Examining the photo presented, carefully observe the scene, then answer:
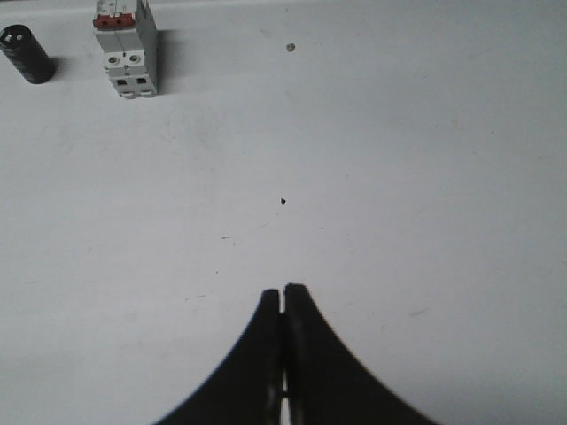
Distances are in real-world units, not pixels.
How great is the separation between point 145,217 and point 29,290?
0.10 m

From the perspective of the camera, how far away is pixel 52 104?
0.41 m

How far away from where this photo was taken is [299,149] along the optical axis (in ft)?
1.29

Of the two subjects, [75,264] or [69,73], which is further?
[69,73]

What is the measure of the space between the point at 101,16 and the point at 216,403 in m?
0.37

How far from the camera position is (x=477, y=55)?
0.44 meters

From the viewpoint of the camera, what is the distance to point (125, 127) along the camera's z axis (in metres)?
0.40

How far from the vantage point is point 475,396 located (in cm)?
31.0

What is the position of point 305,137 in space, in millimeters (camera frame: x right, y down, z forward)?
(22, -59, 398)

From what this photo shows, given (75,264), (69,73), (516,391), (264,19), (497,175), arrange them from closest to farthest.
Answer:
1. (516,391)
2. (75,264)
3. (497,175)
4. (69,73)
5. (264,19)

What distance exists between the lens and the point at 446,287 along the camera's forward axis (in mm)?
342

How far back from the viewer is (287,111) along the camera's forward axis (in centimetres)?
41.0

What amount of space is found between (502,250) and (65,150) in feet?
1.25

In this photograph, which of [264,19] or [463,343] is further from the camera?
[264,19]

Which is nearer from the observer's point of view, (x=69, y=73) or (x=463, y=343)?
(x=463, y=343)

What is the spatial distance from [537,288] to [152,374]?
11.73 inches

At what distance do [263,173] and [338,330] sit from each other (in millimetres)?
146

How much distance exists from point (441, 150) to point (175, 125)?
24.2 cm

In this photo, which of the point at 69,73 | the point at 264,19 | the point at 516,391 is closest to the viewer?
the point at 516,391

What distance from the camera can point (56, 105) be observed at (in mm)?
410

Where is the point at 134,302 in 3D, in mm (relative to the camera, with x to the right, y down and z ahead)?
(-112, 77, 337)

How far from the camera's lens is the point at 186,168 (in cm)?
38.5

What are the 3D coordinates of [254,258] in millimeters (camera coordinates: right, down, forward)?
(-21, 46, 351)
